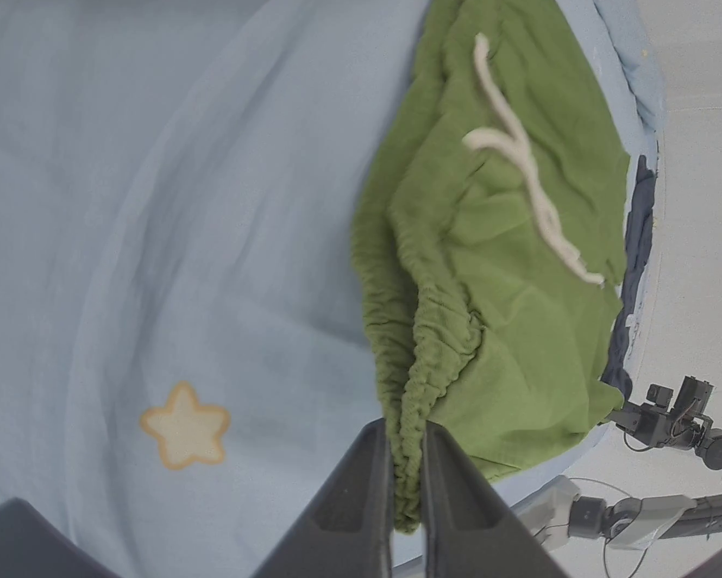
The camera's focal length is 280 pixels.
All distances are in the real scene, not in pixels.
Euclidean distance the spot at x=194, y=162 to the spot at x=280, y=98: 1.6 inches
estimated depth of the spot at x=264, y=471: 4.6 inches
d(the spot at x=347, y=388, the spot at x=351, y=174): 3.8 inches
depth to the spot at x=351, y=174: 4.5 inches
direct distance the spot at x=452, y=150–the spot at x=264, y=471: 6.6 inches
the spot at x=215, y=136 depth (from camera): 3.4 inches
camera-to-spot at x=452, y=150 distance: 4.3 inches
